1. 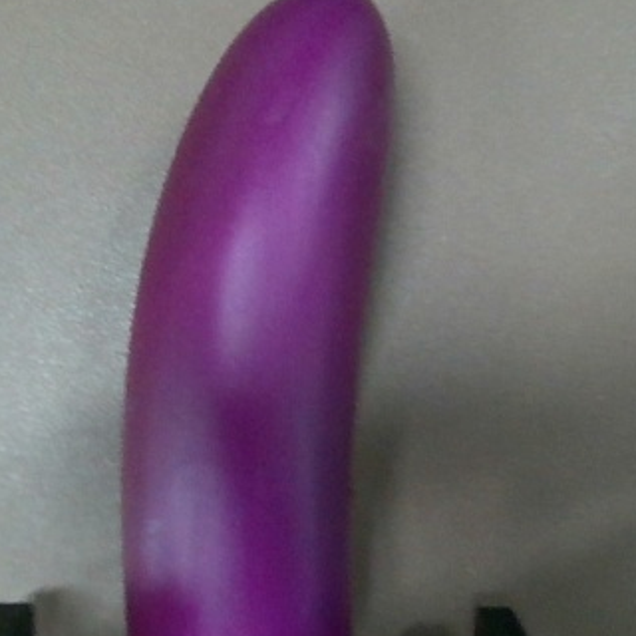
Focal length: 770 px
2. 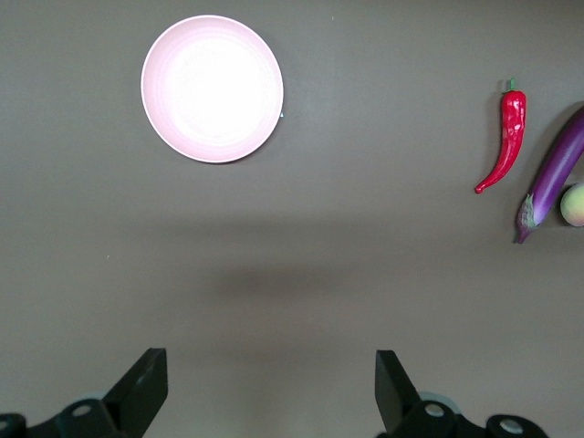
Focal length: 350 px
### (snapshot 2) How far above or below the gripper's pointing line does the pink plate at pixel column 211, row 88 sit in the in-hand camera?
Should be 224 mm up.

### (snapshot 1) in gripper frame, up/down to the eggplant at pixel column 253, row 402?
Nudge it 54 mm up.

